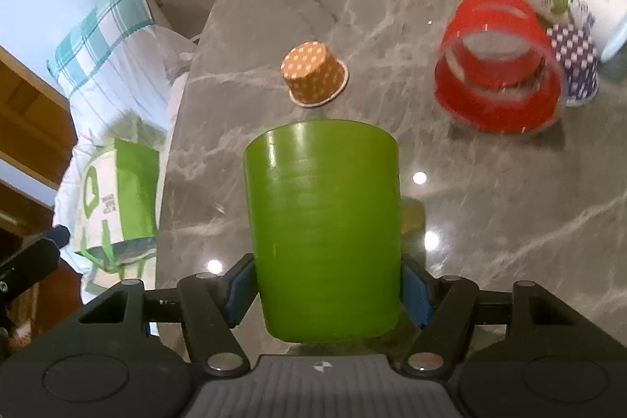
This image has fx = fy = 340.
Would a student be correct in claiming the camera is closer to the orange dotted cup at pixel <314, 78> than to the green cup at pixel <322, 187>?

No.

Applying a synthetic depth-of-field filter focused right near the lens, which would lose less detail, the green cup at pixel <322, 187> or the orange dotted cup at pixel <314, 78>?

The green cup.

